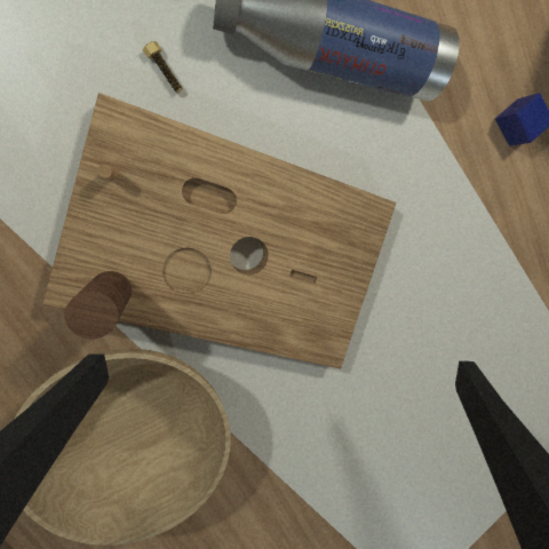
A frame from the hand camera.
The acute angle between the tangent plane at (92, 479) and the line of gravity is 34 deg.
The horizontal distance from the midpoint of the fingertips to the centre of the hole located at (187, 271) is 26 mm.
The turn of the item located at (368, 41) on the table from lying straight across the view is 8 deg.
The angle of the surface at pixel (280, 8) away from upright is 69 deg.
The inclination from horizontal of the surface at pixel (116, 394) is 0 deg.
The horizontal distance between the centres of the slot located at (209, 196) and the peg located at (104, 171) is 60 mm.
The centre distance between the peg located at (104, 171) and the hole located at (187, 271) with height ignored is 76 mm.
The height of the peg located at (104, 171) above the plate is 23 mm.
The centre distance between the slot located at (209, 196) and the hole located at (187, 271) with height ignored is 52 mm.
